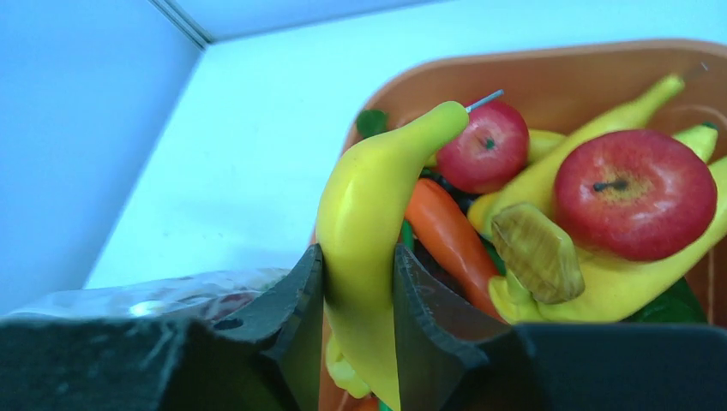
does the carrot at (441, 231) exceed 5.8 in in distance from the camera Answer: Yes
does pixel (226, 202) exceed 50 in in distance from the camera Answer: No
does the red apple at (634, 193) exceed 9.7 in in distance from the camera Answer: No
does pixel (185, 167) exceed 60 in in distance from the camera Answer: No
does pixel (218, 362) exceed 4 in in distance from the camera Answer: No
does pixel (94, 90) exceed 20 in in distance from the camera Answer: Yes
